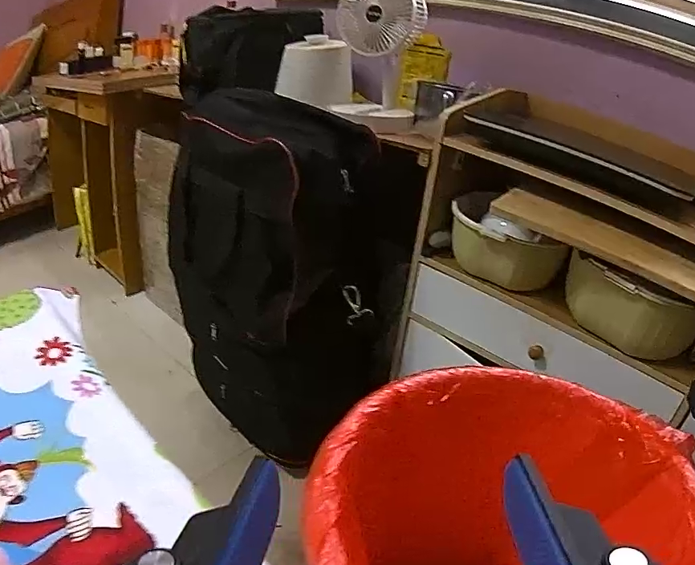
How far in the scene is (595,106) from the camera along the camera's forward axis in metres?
0.81

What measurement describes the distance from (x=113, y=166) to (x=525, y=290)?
47.72 inches

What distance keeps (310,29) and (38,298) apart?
0.80 meters

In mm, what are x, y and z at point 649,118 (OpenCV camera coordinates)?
(536, -318, 745)

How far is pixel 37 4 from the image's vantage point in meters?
2.54

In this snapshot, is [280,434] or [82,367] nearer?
[82,367]

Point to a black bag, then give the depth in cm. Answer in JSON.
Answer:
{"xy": [266, 267], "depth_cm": 81.0}

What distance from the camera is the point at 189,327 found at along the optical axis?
3.656ft

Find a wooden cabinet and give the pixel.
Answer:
(609, 384)

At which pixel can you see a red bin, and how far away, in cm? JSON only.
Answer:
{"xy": [427, 460], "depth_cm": 34.3}

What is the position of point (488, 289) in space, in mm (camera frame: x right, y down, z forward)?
(218, 8, 748)

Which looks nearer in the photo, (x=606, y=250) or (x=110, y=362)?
(x=606, y=250)

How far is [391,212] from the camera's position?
0.84 meters

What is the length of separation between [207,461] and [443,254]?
68.6 centimetres

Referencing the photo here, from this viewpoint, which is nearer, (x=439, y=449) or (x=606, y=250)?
(x=439, y=449)

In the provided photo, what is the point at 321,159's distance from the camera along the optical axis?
73.8 cm

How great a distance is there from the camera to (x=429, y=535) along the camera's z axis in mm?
375

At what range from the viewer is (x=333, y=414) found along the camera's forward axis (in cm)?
95.0

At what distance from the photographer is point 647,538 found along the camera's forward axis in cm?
27.2

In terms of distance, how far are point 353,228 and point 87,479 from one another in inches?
23.37
